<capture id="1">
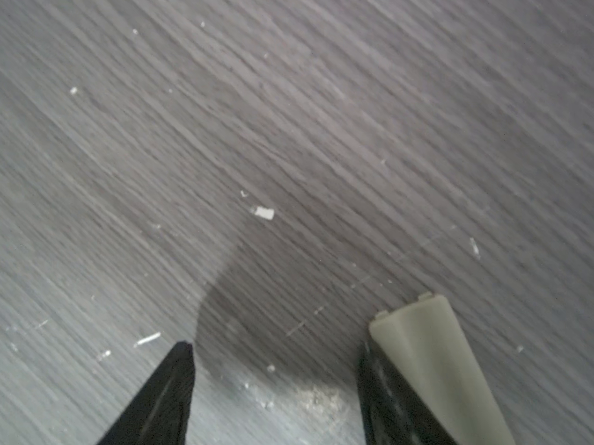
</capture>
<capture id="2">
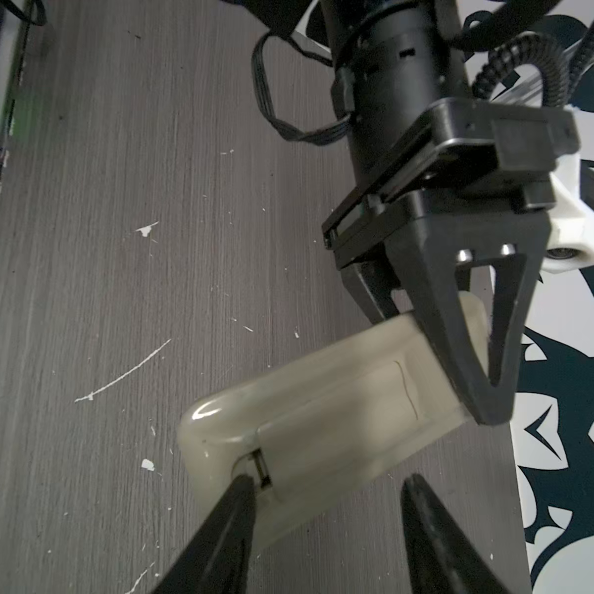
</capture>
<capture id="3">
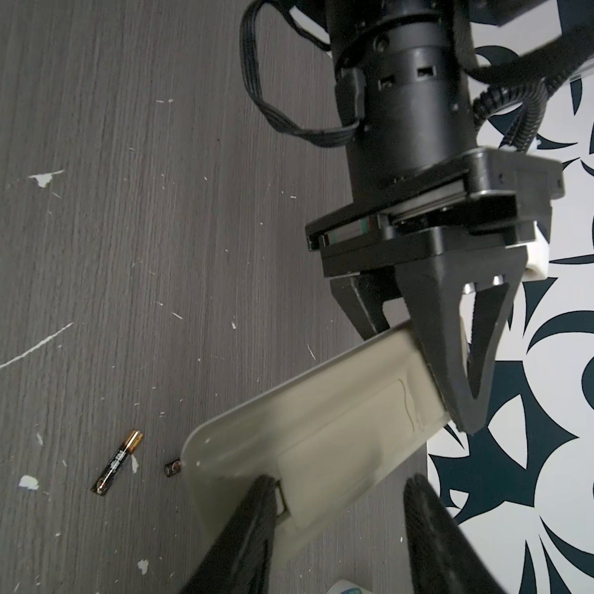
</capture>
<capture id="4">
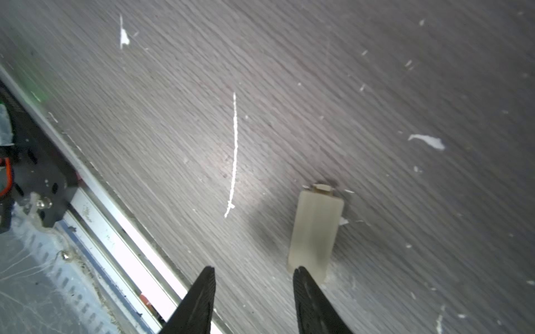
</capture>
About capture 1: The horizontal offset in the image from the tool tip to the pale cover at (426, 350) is 46 mm right.
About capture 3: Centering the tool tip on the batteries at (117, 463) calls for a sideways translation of 165 mm left.
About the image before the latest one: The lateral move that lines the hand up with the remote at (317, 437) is 7 mm left.
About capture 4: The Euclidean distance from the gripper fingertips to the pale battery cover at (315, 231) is 46 mm.
